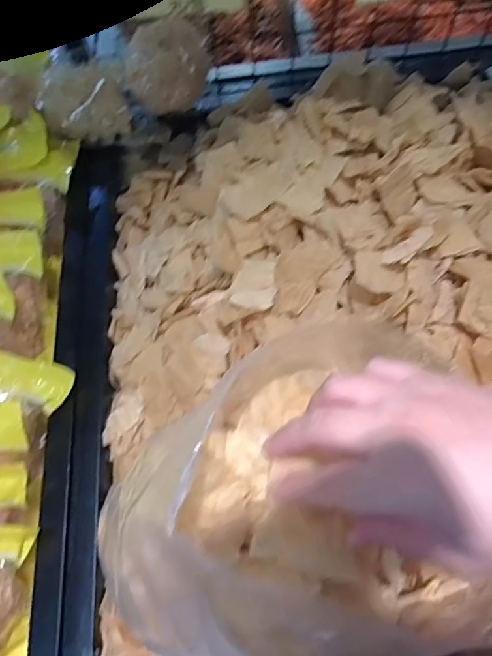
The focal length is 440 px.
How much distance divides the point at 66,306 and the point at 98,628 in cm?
35.8

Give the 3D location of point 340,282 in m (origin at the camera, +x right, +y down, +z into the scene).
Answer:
(0.102, -0.049, 0.470)

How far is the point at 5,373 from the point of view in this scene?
1.563 ft

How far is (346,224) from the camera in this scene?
45.7 cm

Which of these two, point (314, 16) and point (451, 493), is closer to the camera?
point (451, 493)

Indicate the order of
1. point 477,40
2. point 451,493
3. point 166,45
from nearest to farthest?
point 451,493
point 166,45
point 477,40

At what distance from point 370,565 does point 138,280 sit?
44.0 cm

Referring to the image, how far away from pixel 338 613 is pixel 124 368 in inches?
14.79

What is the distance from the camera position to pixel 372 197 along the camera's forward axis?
50.9 cm

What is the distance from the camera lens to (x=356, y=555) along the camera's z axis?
24.1 centimetres

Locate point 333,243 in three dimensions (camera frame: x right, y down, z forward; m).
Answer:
(0.092, -0.089, 0.463)

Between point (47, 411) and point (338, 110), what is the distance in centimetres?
49.1

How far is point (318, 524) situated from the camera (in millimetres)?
244

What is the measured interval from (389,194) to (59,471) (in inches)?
18.34

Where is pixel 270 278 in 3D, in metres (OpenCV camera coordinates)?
(0.025, -0.052, 0.453)

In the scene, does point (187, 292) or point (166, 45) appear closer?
point (187, 292)

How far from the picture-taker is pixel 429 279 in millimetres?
456

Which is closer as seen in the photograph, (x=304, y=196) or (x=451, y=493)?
(x=451, y=493)

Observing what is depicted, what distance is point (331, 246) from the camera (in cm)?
46.7

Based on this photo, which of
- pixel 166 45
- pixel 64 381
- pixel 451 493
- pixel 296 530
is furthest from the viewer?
pixel 166 45

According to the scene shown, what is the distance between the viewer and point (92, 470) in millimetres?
474

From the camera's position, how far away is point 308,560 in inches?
9.46

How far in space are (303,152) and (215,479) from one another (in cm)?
43.1
